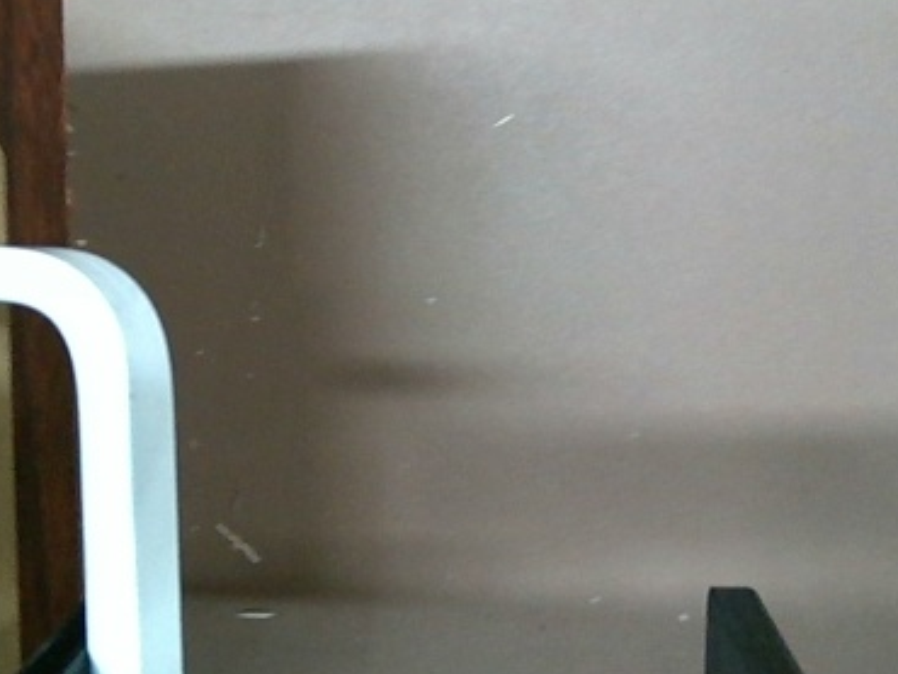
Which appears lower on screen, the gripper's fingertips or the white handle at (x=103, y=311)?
The gripper's fingertips
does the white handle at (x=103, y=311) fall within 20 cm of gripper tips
Yes
